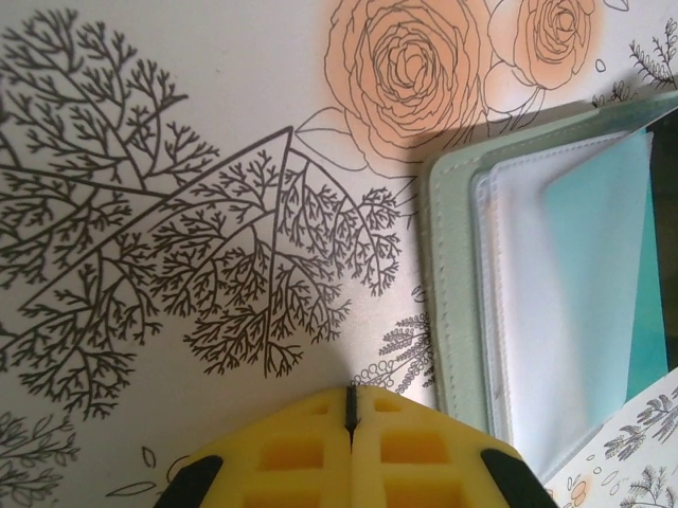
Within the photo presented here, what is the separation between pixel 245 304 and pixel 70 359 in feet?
0.094

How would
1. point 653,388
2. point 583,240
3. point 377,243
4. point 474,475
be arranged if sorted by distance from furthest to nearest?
point 653,388 > point 583,240 > point 377,243 > point 474,475

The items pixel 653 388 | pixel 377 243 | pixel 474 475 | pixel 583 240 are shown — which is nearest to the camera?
pixel 474 475

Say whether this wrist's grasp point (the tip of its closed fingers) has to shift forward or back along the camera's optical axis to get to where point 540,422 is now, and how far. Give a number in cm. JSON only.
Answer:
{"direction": "forward", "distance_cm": 3.1}

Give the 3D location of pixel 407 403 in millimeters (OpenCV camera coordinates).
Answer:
(12, 29, 79)

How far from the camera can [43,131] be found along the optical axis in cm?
5.6

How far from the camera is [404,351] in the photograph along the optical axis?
99 mm

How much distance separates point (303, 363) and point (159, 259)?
36 millimetres

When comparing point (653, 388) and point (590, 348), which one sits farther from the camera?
point (653, 388)

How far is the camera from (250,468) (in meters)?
0.061

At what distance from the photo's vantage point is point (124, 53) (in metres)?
0.058

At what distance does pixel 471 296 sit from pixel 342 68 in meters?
0.059

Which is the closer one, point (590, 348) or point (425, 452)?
point (425, 452)

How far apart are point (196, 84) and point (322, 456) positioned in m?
0.062

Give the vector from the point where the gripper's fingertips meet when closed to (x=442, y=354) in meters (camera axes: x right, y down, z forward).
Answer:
(0.023, -0.010, 0.008)

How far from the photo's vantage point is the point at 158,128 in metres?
0.062

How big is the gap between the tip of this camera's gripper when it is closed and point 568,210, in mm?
75

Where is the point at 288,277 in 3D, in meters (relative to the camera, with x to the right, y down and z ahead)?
(-0.010, 0.004, 0.079)

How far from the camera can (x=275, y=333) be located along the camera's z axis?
8.1 cm

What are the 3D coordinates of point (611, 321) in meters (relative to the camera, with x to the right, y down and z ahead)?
(0.085, 0.021, 0.129)

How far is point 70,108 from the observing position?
57mm

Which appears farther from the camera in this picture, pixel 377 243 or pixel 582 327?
pixel 582 327

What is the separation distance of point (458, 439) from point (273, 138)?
0.192 feet

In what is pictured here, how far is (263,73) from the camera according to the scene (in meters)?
0.068

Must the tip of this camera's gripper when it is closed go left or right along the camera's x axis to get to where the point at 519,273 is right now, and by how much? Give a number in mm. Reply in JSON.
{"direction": "right", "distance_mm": 43}

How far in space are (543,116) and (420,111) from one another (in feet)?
0.126

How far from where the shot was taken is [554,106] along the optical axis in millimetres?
102
